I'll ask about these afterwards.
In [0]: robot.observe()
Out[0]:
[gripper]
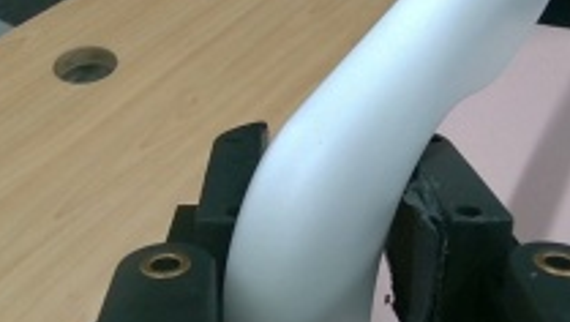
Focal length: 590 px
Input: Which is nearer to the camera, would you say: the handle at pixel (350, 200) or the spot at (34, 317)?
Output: Weighing the handle at pixel (350, 200) against the spot at (34, 317) for camera distance, the nearer is the handle at pixel (350, 200).
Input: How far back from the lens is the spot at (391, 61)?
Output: The spot at (391, 61) sits 94 mm from the camera.
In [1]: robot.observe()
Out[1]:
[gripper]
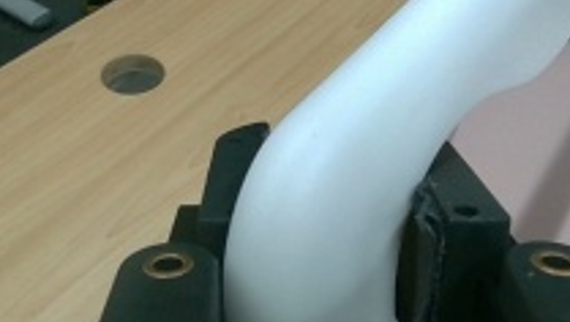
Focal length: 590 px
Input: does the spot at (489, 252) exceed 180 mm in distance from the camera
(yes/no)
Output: no
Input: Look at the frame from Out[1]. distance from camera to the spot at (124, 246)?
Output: The picture puts the spot at (124, 246) at a depth of 362 mm.
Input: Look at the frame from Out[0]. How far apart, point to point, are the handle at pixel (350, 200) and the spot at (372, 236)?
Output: The distance from the handle at pixel (350, 200) to the spot at (372, 236) is 8 mm.
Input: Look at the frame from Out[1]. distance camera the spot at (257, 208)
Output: The estimated depth of the spot at (257, 208) from the camera is 85 mm.
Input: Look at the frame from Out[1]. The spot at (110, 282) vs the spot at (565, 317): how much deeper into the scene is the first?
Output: The front-to-back separation from the spot at (565, 317) back to the spot at (110, 282) is 278 mm.
